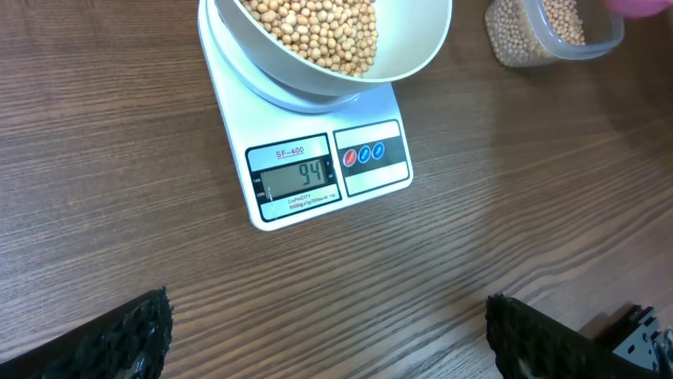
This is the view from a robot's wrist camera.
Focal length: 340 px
- jaws-to-white bowl at pixel (412, 20) translation: right: 5.8cm / up: 7.4cm / forward: 22.2cm
- gripper lateral delta to the scale at pixel (321, 148): left: 1.3cm
- TCP to the scale at pixel (321, 148) along tool axis: 18.6cm
- lateral correction for the grey display at pixel (300, 177): left: 2.8cm
